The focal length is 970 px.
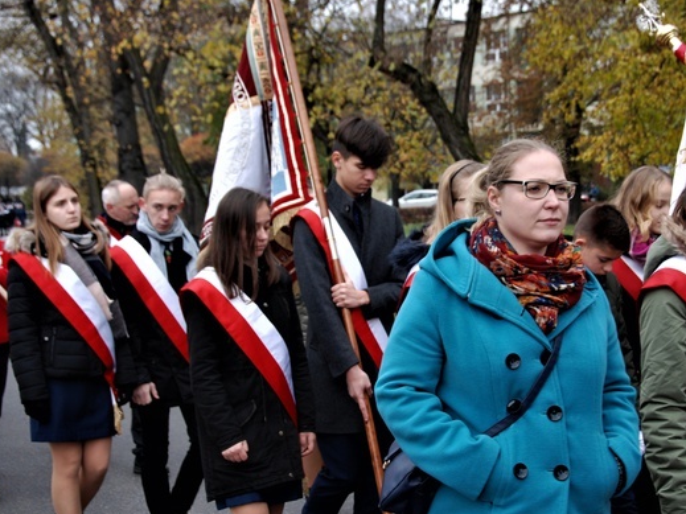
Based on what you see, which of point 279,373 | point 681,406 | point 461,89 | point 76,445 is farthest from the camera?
point 461,89

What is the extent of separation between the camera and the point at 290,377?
13.1ft

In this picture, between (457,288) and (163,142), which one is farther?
(163,142)

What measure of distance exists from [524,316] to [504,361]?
121mm

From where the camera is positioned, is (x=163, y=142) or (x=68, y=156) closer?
(x=163, y=142)

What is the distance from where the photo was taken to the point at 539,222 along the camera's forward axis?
241 centimetres

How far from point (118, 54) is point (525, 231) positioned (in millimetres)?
14751

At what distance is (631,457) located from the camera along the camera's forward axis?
2403mm

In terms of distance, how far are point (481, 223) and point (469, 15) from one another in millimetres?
12590

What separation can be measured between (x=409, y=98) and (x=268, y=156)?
11323mm

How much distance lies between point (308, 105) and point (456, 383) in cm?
1341

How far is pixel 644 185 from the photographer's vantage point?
4429 millimetres

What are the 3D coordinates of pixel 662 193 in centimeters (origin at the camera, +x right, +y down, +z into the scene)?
(147, -29, 440)

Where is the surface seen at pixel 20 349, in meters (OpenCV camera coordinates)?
(-1.47, 0.43, 4.53)

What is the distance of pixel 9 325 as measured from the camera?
458 cm

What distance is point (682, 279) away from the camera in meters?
2.92

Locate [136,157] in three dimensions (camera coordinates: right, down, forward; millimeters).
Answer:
(-3609, -1736, 17332)

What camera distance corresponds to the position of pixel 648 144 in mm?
11947

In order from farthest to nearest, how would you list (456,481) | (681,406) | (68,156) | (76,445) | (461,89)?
(68,156), (461,89), (76,445), (681,406), (456,481)

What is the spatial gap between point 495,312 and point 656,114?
10.4 meters

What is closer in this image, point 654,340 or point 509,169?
point 509,169

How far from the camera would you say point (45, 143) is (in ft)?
142

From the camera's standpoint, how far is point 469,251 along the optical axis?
8.18ft
